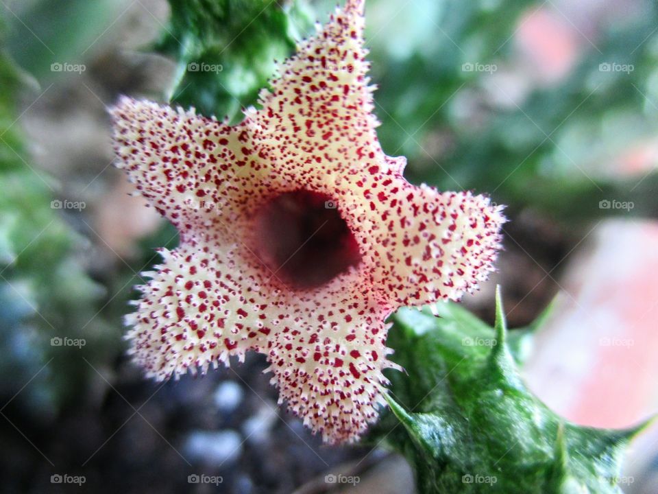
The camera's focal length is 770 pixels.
What's the camera depth reading for the dark red flower center at (x=304, y=239)? No need to be exact.
Answer: 0.08 m
What's the camera depth reading for the red speckled petal at (x=188, y=163)? No need to be exact.
Answer: 0.07 m
What's the camera depth reading for pixel (x=615, y=332)? No need to be exact.
Answer: 0.11 m
